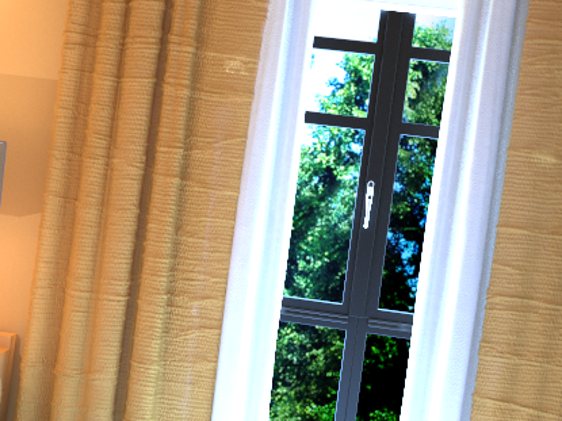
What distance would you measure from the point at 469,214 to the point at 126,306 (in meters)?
1.29

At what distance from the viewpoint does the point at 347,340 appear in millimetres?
4852

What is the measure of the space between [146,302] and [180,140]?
2.00ft

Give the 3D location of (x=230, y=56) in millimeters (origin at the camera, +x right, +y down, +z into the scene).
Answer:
(-186, -569, 4421)

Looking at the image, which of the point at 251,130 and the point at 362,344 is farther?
the point at 362,344

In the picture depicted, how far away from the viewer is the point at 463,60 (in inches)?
175

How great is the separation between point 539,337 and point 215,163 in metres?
1.32

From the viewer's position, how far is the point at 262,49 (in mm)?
4429

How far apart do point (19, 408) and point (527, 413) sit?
1857mm

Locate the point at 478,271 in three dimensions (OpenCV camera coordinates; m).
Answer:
(0.70, 0.22, 4.41)

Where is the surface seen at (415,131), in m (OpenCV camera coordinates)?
(0.52, -0.31, 4.81)

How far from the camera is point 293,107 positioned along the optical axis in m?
4.48

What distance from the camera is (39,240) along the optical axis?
4.42 metres

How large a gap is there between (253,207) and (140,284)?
510 millimetres

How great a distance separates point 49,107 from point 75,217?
48 centimetres

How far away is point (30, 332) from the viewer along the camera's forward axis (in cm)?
443

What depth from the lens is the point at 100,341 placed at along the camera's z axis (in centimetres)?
440

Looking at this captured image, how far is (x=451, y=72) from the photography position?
14.7ft

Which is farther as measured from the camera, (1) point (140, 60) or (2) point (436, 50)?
(2) point (436, 50)

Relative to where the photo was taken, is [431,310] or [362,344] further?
[362,344]

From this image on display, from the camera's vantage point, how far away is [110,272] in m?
4.39
